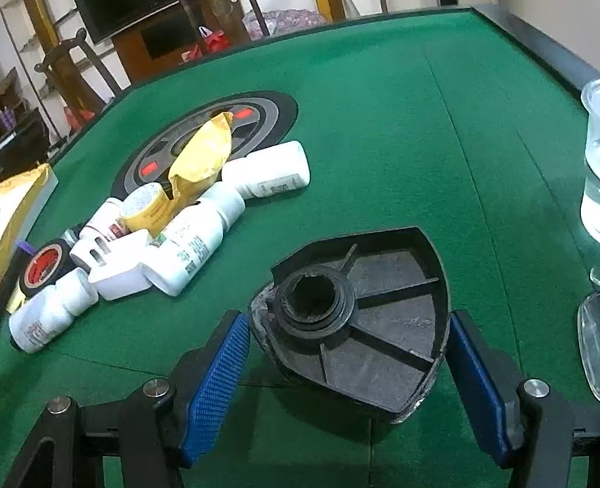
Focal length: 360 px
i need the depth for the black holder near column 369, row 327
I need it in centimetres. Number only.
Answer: 10.4
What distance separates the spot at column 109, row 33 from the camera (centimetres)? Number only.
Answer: 186.9
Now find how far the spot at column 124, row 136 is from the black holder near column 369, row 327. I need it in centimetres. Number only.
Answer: 50.0
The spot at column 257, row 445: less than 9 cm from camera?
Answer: No.
